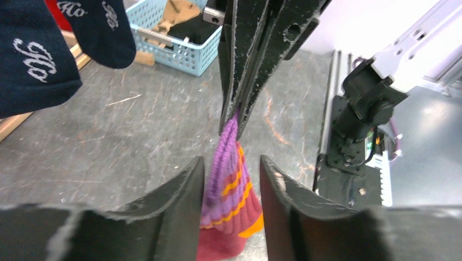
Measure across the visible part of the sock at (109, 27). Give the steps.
True span ≈ 6.2 cm
Edges: (76, 38), (128, 22)
Apparent span = √((128 − 76)² + (38 − 22)²) = 54 px
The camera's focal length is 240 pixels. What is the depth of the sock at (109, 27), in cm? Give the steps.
Distance from the camera = focal length × true span ÷ apparent span = 240 × 6.2 ÷ 54 = 27.6 cm
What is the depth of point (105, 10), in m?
0.25
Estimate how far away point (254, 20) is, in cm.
12.8
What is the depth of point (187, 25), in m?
0.58
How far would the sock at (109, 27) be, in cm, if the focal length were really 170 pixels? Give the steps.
Distance from the camera = focal length × true span ÷ apparent span = 170 × 6.2 ÷ 54 = 19.5 cm
